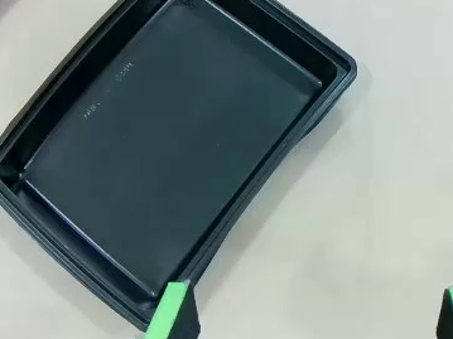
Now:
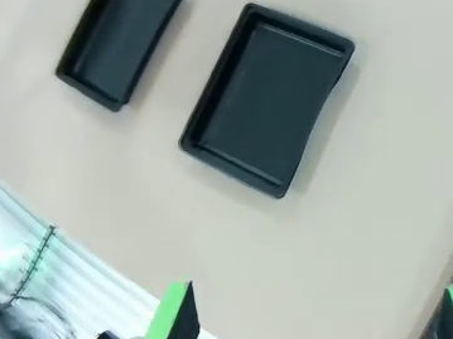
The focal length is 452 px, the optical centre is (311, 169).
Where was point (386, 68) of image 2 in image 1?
[388, 124]
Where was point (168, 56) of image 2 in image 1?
[20, 2]
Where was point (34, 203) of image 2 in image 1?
out of view
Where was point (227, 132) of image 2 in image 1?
[77, 165]
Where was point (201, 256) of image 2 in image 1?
out of view
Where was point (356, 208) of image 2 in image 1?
out of view
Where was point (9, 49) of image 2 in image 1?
out of view
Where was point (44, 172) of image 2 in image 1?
out of view
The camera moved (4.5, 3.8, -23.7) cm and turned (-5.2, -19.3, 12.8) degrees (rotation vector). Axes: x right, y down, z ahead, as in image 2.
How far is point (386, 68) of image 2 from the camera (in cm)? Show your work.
Match in image 1: (388, 124)
Lens distortion: small
Without the rotation = (388, 124) rotated by (5.2, 19.3, -12.8) degrees = (543, 37)
Parallax in x = 543 − 386 = 157 px
Pixels from centre = 543 − 311 = 232 px
Depth = (focal length × move right − pixels from centre × move ahead) / parallax = (452 × 4.5 − 232 × (-23.7)) / 157 = (2034 − (-5498.4)) / 157 = 7532.4 / 157 = 48.0 cm
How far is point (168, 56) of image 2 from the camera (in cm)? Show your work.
Match in image 1: (20, 2)
Lens distortion: too large to triangulate
Depth ≈ 54.6 cm
